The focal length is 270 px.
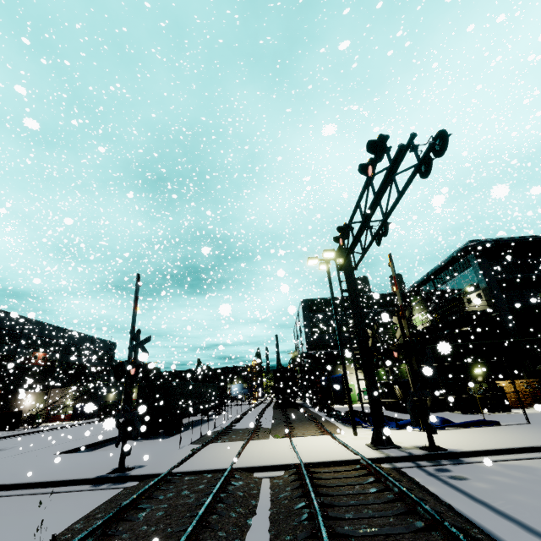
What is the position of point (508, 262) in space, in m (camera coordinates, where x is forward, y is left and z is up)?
(26.81, -23.59, 0.80)

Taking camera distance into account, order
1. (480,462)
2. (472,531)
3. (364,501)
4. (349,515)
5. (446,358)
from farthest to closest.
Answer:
(446,358) > (480,462) > (364,501) > (349,515) > (472,531)

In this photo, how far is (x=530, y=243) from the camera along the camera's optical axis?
2562 cm

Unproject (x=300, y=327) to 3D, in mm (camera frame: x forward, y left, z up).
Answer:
(48438, -5374, -10217)

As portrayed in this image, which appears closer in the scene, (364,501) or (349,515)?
(349,515)

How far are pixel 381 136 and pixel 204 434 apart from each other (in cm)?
2044

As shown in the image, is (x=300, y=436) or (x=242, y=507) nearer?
(x=242, y=507)

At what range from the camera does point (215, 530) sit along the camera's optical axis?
17.9 feet

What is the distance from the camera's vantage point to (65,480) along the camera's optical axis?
928 cm

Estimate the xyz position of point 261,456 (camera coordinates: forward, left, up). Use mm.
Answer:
(10680, 350, -7326)

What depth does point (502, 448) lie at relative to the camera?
9258mm

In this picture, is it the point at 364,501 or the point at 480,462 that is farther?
the point at 480,462

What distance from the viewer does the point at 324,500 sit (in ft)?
20.7

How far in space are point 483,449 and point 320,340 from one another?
3085cm

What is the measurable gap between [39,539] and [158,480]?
2.97m

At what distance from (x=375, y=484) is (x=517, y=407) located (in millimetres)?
20659

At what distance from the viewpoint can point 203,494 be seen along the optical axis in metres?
7.33

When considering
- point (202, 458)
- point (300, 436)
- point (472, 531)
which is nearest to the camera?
point (472, 531)

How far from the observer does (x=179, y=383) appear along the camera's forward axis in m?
23.4

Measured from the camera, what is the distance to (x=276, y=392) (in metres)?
37.0

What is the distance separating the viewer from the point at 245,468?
9.26m

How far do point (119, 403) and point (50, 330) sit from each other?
58.3 ft

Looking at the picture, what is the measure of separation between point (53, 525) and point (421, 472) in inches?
395
